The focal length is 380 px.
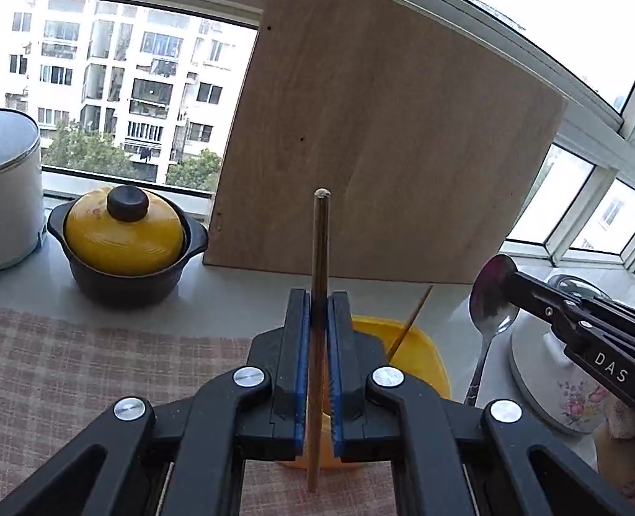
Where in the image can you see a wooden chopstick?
(319, 341)

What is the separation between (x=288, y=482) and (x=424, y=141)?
46.6 centimetres

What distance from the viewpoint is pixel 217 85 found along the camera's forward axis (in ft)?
1.651

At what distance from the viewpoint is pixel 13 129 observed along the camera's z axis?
1.118 ft

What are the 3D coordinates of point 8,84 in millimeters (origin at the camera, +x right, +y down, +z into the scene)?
(-471, -240, 390)

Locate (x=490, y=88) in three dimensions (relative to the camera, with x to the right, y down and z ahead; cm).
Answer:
(26.2, -24.5, 49.0)

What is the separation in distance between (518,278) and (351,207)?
350 millimetres

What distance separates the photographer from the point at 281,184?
49.1 centimetres

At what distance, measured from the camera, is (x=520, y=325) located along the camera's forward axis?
0.593 metres

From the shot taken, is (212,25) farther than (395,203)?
No

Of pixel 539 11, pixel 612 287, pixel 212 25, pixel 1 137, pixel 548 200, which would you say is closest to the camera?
pixel 1 137

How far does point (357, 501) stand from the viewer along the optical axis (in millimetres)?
342

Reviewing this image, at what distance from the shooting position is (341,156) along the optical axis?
49.1 centimetres

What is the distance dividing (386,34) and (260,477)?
0.515m

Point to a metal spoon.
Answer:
(490, 304)

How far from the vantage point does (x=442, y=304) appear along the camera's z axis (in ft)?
2.174

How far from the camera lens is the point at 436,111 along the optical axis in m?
0.488

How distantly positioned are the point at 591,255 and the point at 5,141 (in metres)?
1.599

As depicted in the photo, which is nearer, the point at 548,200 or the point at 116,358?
the point at 116,358
